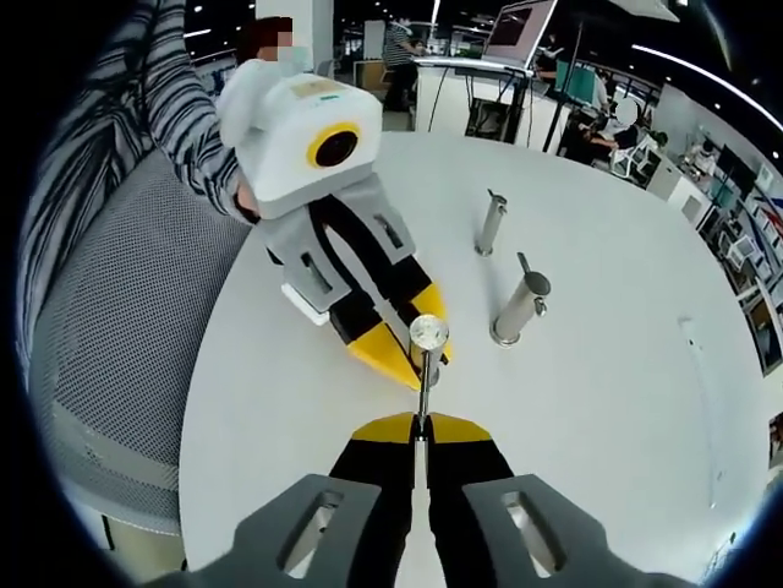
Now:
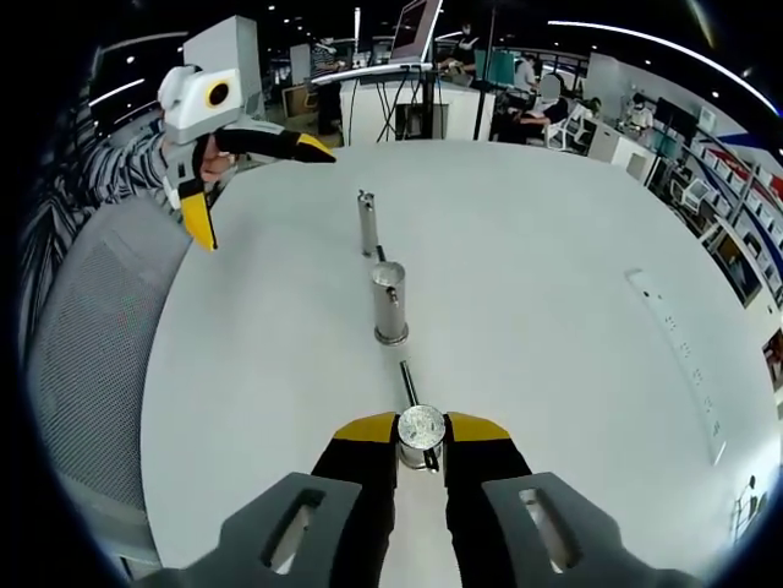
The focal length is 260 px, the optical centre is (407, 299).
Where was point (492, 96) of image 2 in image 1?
[567, 109]
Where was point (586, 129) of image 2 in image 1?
[650, 160]
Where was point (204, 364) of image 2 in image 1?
[291, 328]
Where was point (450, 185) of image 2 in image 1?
[545, 199]
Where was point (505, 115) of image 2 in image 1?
[575, 130]
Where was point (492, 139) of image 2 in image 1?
[560, 152]
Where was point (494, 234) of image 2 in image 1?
[583, 258]
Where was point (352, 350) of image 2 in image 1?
[465, 343]
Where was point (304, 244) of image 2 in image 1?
[411, 224]
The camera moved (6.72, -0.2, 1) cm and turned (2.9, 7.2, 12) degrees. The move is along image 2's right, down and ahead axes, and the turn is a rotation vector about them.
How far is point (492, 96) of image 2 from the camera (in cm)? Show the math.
In image 1: (567, 109)
Lens distortion: too large to triangulate
Estimated depth ≈ 143.4 cm
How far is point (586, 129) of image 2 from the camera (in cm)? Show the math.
In image 1: (650, 160)
Lens distortion: too large to triangulate
Estimated depth ≈ 214.6 cm
